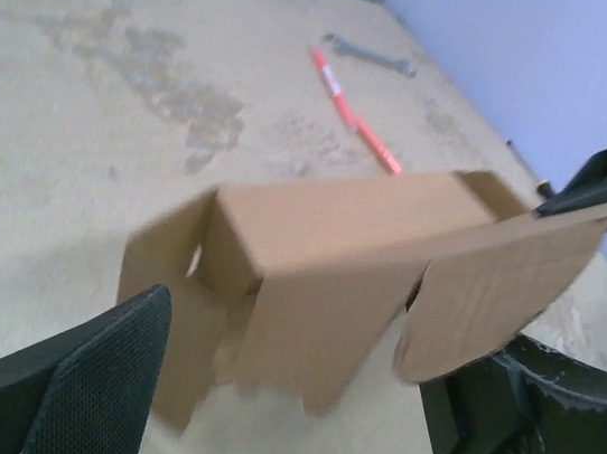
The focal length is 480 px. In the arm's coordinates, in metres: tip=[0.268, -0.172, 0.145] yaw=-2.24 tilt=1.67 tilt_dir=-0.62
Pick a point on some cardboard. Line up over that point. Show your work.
Cardboard: at (332, 238)
Going straight down, the gripper lands at: (163, 443)
Offset right in the image: about 0.035 m
Offset up in the image: about 0.066 m
Image right, in the arm's axes = (cos(yaw), sin(yaw)) = (cos(-2.24), sin(-2.24)) = (-0.620, -0.784)
Image up, in the arm's axes = (-sin(yaw), cos(yaw)) = (0.784, -0.620)
Move = offset right * image right + offset up * image up = 0.035 * (-0.620, -0.784) + 0.066 * (0.784, -0.620) = (0.030, -0.068) m
New position = tip + move = (0.268, -0.172) + (0.030, -0.068) = (0.298, -0.240) m
Length of the move = sqrt(0.030^2 + (-0.068)^2) = 0.074 m
Lined up to begin with (within 0.02 m)? 0.074 >= 0.02, so no
